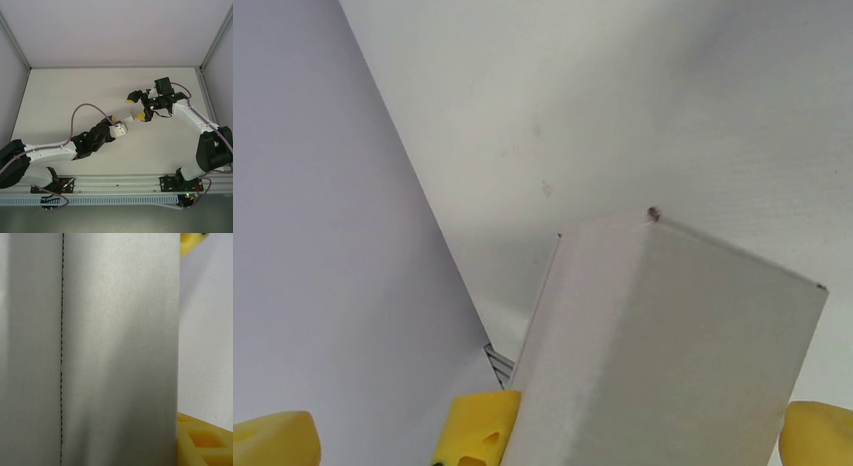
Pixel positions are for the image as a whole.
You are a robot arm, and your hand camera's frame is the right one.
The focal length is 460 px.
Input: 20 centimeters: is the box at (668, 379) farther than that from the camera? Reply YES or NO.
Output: NO
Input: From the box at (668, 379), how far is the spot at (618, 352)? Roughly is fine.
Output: Roughly 1 centimeter in a straight line.
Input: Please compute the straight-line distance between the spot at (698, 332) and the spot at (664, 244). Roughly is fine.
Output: About 2 centimeters apart.
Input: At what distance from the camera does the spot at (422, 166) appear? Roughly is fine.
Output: Looks like 66 centimeters.
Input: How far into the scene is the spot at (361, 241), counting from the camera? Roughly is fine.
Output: Close to 66 centimeters.
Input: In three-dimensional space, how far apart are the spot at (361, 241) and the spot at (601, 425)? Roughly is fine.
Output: About 64 centimeters, straight-line.
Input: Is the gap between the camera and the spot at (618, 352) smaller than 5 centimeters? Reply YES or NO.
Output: NO
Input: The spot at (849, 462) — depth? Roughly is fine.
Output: Roughly 7 centimeters from the viewpoint.
